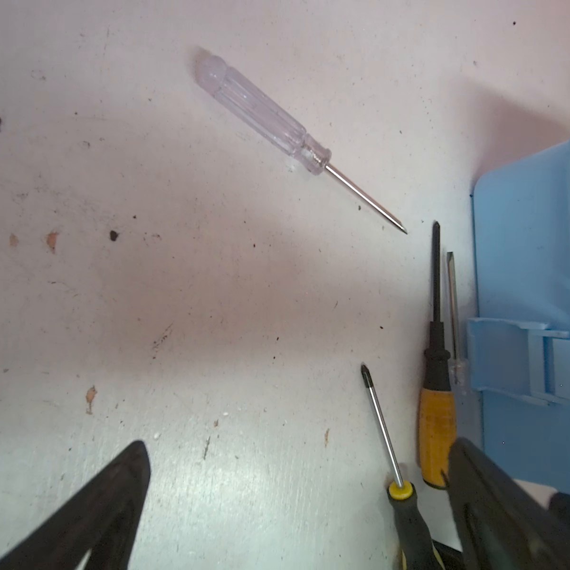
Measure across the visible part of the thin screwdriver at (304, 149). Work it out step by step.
Physical size ~ 14.9 cm
Endpoints: (201, 63), (403, 232)
Apparent size = sqrt((403 - 201)**2 + (232 - 63)**2) = 263 px
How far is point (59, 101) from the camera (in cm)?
13.4
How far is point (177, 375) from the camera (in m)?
0.152
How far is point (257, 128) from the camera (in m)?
0.171
